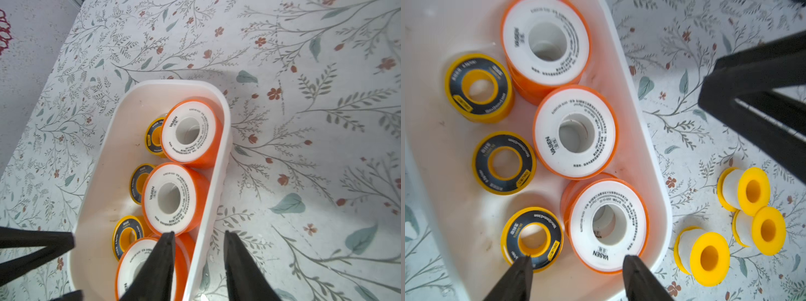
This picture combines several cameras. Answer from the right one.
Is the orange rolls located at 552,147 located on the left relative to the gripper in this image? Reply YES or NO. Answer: YES
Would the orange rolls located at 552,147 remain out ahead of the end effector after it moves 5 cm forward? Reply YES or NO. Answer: YES
